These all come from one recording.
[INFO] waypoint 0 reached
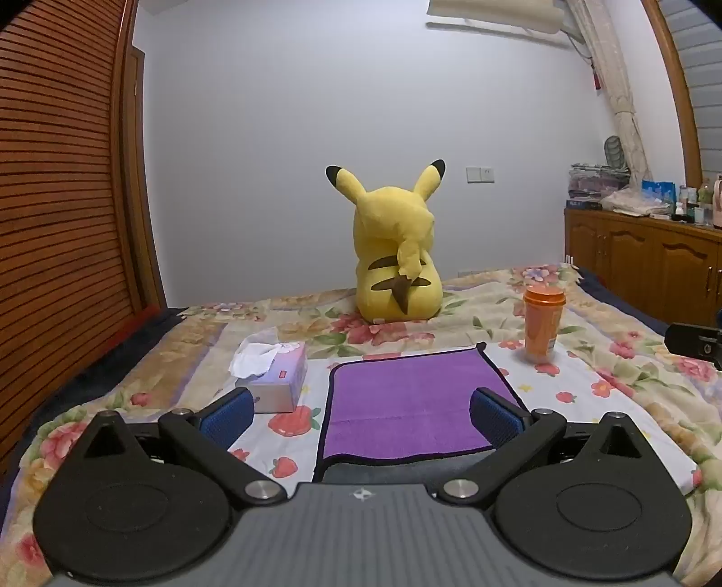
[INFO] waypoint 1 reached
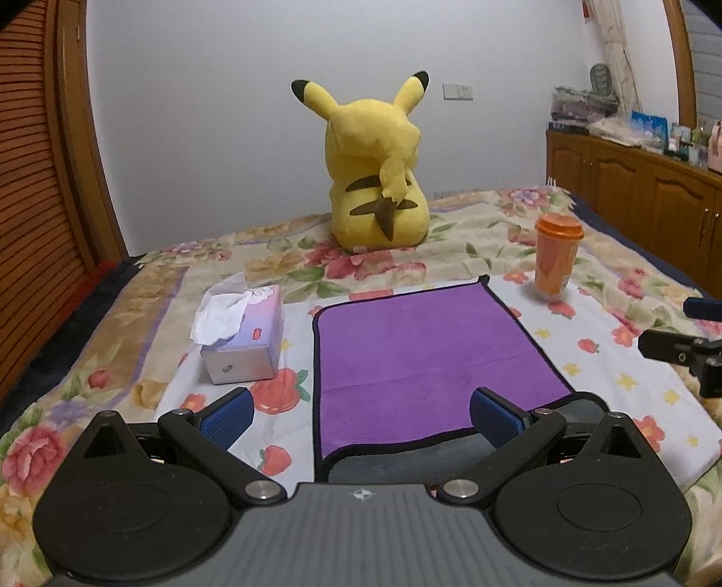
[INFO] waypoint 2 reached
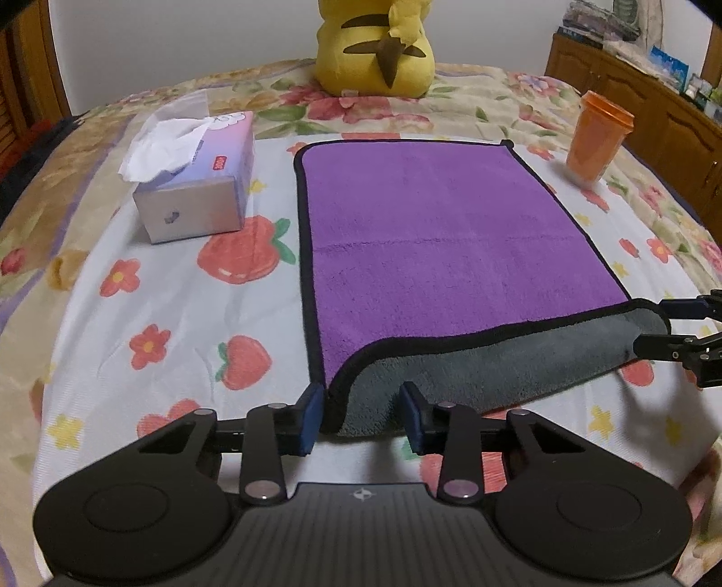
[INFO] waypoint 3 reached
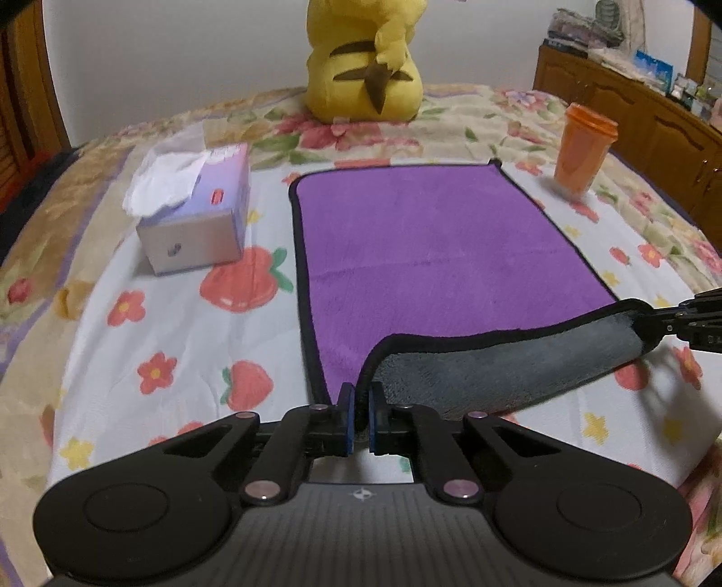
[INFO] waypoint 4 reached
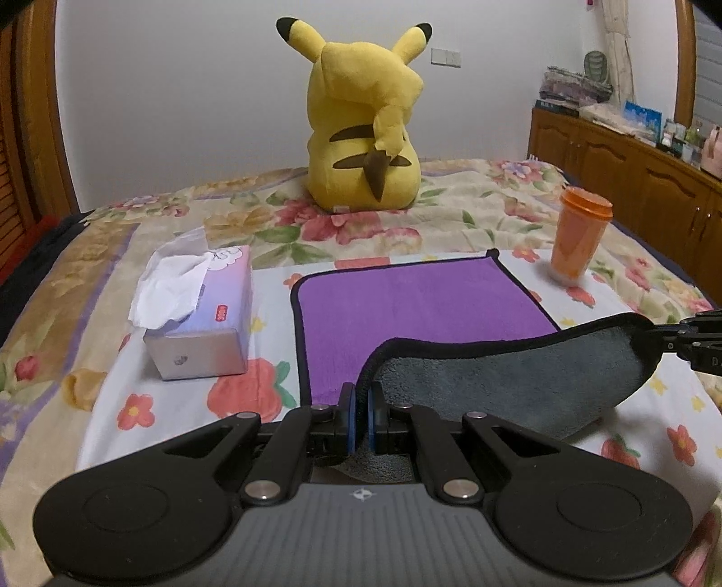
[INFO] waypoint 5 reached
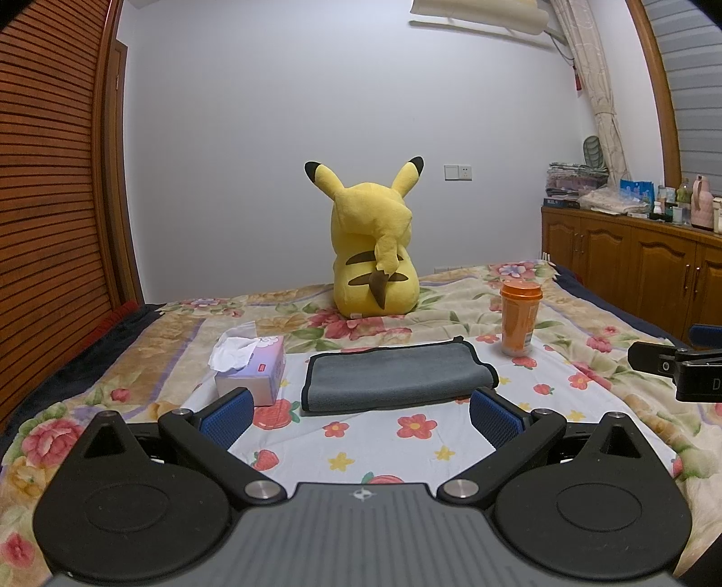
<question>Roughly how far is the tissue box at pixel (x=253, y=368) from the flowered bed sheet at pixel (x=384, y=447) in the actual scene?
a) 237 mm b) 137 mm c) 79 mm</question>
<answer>a</answer>
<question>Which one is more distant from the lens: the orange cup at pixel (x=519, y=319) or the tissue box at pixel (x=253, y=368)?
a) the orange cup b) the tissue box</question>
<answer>a</answer>
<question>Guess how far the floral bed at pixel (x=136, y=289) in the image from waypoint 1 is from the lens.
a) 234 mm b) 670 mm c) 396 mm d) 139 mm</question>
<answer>b</answer>
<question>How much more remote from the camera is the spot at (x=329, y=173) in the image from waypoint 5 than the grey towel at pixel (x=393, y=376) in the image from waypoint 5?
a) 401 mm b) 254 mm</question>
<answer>a</answer>
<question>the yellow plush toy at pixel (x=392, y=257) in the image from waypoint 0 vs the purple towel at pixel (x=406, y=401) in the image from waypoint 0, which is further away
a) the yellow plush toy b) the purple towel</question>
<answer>a</answer>
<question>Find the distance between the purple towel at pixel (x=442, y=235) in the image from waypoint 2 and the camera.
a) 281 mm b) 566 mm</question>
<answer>a</answer>
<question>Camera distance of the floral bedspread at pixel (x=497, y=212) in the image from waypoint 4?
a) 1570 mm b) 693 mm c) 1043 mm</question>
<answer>b</answer>
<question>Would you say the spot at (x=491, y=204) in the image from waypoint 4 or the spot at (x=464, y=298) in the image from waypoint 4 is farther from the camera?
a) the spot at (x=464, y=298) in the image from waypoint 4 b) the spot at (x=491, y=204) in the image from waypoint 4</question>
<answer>b</answer>
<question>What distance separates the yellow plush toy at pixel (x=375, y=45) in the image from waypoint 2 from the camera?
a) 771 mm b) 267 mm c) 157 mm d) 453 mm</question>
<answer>d</answer>
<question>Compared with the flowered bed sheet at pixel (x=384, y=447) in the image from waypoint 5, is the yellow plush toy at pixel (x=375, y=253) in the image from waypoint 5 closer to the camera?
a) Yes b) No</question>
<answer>b</answer>
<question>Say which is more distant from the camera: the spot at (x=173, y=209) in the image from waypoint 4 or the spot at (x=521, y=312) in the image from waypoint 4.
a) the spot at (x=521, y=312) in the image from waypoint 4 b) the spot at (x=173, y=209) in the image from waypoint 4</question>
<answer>b</answer>
